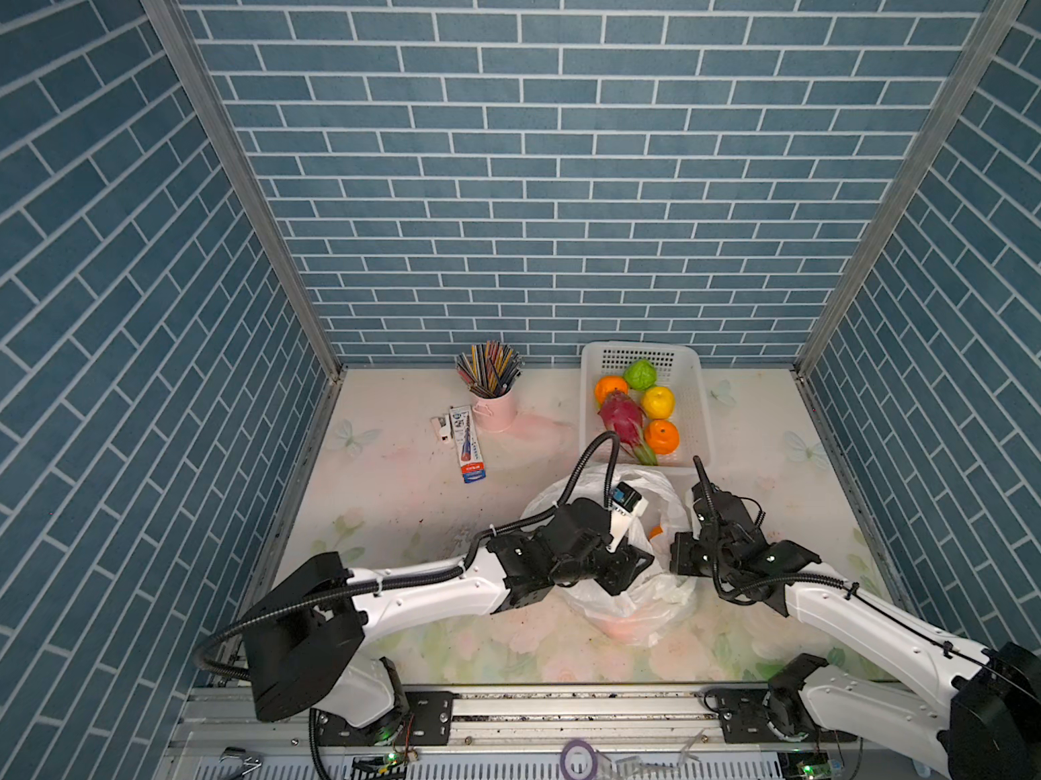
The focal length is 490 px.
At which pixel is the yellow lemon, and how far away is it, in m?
(658, 400), 1.080 m
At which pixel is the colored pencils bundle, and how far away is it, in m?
(488, 369), 1.055 m
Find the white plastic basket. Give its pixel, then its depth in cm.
(679, 367), 116.1 cm
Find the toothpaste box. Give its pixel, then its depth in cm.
(466, 438), 107.9 cm
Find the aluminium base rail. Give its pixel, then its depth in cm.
(639, 749), 73.1 cm
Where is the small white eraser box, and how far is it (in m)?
(442, 430), 1.082 m
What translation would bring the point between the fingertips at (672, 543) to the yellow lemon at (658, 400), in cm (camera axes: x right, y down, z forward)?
2.1, -25.5, 21.1
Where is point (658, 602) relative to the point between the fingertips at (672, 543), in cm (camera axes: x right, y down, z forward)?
-4.0, 7.8, -6.9
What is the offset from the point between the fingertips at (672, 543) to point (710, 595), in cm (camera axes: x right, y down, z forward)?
6.9, 9.5, 0.8
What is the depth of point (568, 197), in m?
0.932
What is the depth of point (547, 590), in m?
0.612
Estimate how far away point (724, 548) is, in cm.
65.0
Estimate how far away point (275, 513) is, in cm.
102.3
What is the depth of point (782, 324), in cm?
118.1
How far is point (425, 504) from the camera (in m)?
1.004
